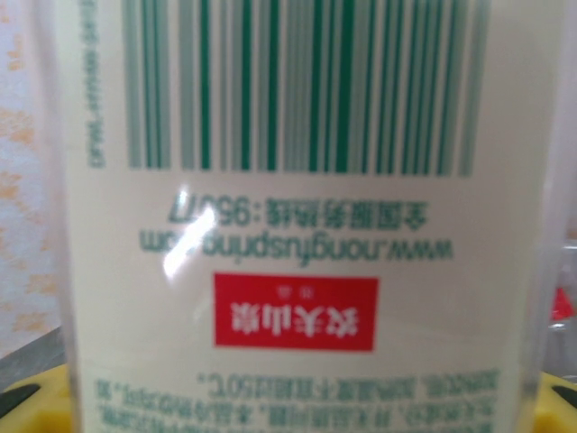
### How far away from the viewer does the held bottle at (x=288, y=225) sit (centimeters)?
4.9

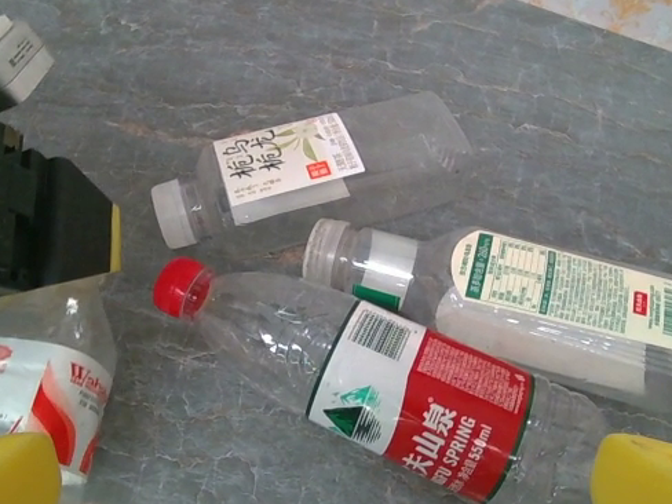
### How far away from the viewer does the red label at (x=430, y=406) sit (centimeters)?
23.5

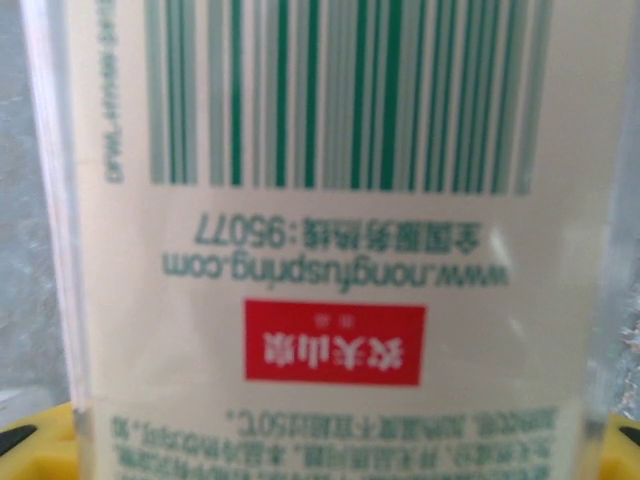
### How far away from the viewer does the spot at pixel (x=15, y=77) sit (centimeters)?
16.1

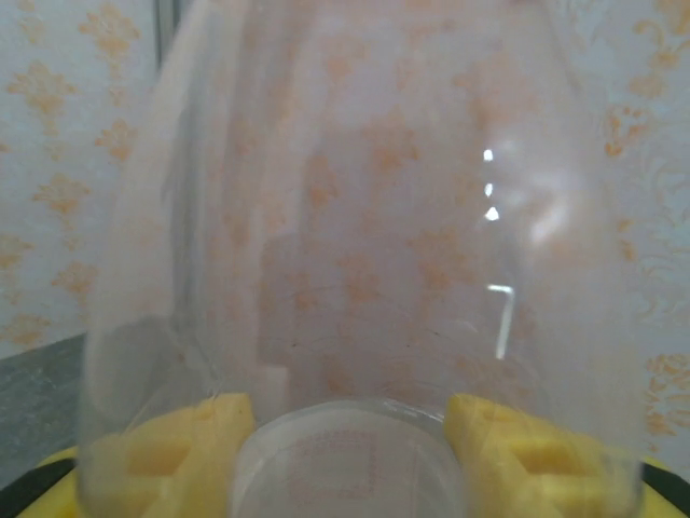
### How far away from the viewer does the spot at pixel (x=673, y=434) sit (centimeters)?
21.2

